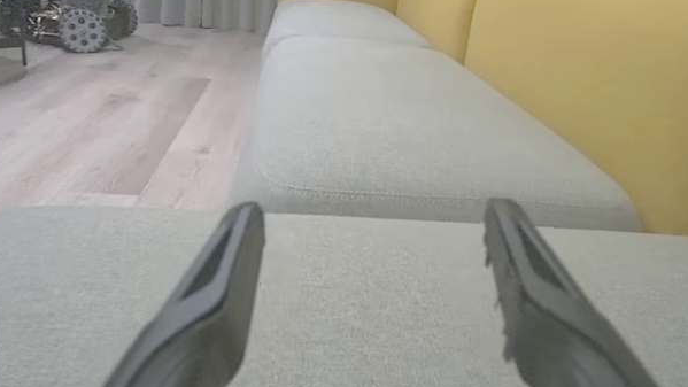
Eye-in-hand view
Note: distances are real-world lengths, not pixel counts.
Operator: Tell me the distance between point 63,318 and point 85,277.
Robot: Around 0.05 metres, point to point.
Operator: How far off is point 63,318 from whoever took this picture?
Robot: Somewhere near 0.37 metres.
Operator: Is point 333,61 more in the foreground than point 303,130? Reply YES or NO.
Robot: NO
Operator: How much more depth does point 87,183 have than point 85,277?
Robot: Just about 0.98 metres.
